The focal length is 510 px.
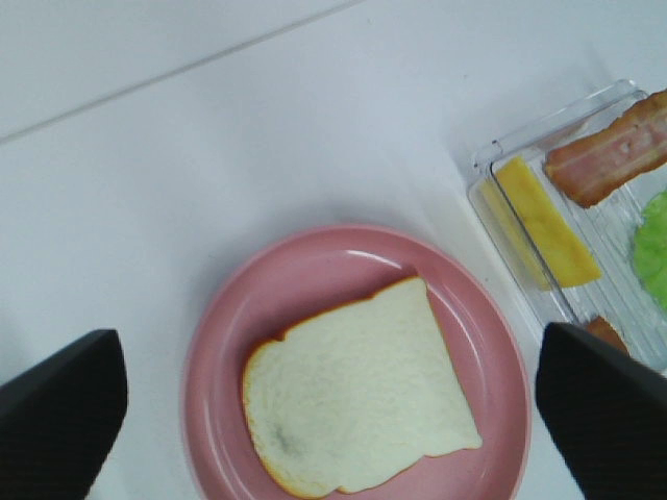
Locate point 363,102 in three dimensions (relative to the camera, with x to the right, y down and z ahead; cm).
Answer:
(2.4, -9.4, 38.6)

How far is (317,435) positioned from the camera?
0.989 ft

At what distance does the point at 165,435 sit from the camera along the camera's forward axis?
31.8 cm

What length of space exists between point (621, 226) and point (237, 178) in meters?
0.285

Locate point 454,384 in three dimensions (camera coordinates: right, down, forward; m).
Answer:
(0.078, 0.099, 0.324)

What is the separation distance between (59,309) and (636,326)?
1.282ft

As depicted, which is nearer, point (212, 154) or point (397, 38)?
point (212, 154)

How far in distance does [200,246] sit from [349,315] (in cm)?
11.1

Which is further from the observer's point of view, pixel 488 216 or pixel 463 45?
pixel 463 45

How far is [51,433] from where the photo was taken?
9.1 centimetres

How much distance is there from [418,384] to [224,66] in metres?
0.260

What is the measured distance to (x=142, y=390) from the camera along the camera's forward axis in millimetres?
323

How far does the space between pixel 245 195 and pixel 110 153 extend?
0.312ft

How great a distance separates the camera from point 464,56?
0.406 m

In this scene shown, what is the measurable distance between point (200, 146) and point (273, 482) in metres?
0.224

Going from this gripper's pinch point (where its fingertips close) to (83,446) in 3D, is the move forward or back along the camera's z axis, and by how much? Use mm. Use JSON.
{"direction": "back", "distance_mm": 19}

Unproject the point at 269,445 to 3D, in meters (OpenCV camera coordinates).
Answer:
(-0.036, 0.126, 0.298)

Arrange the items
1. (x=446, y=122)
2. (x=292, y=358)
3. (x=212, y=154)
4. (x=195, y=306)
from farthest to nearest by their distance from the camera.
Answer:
(x=446, y=122) → (x=212, y=154) → (x=195, y=306) → (x=292, y=358)

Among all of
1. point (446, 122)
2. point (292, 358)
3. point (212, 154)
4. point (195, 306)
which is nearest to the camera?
point (292, 358)

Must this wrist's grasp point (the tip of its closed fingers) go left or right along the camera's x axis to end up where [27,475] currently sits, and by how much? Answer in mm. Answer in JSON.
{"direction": "left", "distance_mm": 49}

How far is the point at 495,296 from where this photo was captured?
0.362 metres

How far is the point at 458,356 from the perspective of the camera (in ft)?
1.124

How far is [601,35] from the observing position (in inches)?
16.77

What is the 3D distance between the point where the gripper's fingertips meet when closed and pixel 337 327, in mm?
203

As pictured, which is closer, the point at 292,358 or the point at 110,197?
the point at 292,358

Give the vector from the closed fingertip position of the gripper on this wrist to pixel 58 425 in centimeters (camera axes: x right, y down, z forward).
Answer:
(-4.9, 0.4, -2.7)

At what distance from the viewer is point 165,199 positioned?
13.84 inches
